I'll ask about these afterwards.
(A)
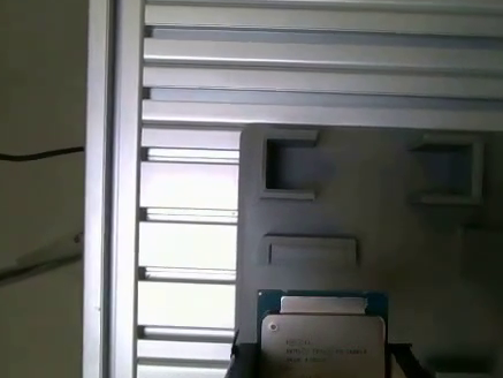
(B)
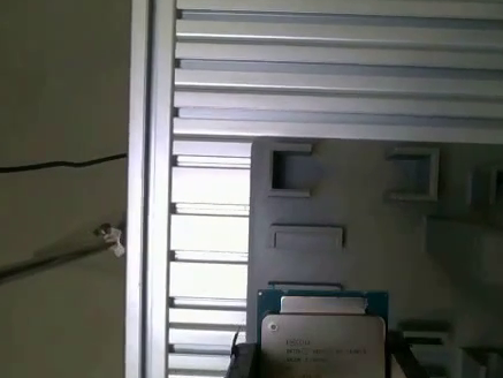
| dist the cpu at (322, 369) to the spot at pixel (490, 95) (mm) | 306 |
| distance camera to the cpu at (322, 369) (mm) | 150 |
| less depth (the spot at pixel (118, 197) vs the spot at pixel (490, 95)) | spot at pixel (490, 95) |
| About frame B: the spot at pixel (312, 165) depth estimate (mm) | 369 |
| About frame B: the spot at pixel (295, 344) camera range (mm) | 152 |
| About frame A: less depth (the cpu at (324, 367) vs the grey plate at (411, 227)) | cpu |
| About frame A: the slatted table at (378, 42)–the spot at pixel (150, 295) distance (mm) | 224 |
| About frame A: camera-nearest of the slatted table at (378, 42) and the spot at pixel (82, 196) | slatted table at (378, 42) |
